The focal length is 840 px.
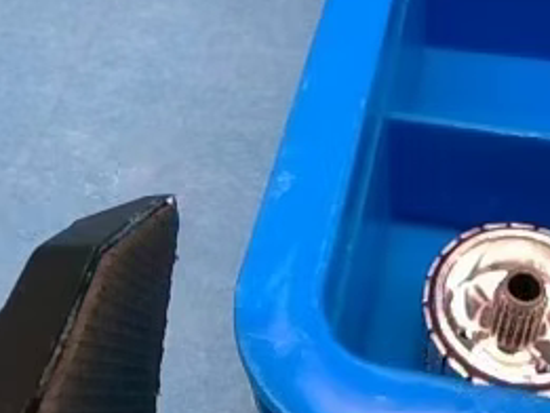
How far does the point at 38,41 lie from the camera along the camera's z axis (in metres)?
0.26

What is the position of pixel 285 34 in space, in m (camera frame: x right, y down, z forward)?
(0.003, -0.053, 0.251)

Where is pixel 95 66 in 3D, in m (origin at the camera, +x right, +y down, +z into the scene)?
(-0.053, -0.042, 0.250)

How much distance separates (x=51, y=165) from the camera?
0.23 meters

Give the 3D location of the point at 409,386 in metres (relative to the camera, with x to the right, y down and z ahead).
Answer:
(0.019, 0.025, 0.121)

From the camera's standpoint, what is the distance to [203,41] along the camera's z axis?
0.25 meters

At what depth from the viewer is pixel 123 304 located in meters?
0.09

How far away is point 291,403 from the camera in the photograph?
122 mm

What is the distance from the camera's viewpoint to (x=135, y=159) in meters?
0.23

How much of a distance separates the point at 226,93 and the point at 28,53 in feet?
0.21

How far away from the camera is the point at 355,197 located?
0.15 m

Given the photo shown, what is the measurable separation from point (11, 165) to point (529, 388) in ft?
0.49

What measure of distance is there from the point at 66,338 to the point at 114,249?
14 mm

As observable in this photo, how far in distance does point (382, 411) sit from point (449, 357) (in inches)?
1.67

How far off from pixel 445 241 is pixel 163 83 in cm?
9.8

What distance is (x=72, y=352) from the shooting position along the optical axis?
73mm

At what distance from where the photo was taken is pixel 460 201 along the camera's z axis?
186 mm
